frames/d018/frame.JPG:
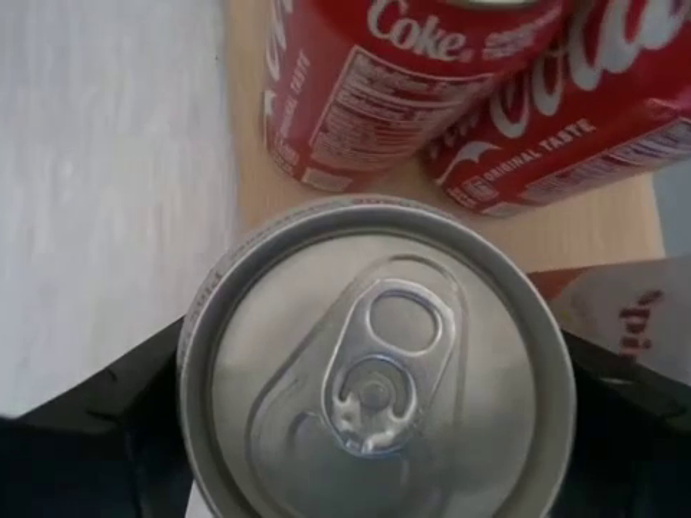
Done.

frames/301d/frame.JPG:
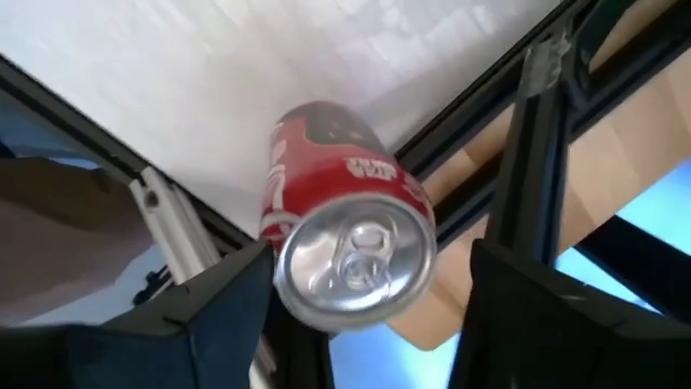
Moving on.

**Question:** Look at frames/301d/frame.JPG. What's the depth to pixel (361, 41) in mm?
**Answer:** 198 millimeters

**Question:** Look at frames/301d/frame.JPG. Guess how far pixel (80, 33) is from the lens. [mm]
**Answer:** 182 millimeters

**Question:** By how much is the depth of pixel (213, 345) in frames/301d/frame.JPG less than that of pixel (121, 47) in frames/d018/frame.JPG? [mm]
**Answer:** 159 millimeters

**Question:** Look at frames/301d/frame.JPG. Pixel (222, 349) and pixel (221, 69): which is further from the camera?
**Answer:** Pixel (221, 69)

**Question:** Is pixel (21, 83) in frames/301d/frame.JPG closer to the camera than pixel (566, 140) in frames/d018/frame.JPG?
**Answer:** No

